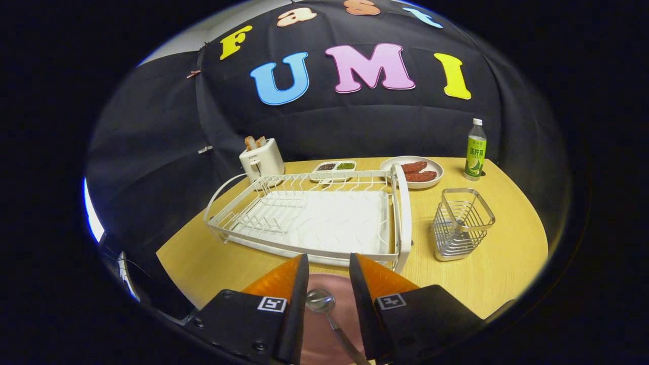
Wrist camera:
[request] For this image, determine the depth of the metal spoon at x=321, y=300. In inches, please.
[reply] roughly 7.0 in
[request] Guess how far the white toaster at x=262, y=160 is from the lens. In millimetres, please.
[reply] roughly 522 mm
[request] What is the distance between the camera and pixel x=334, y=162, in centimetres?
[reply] roughly 66.7 cm
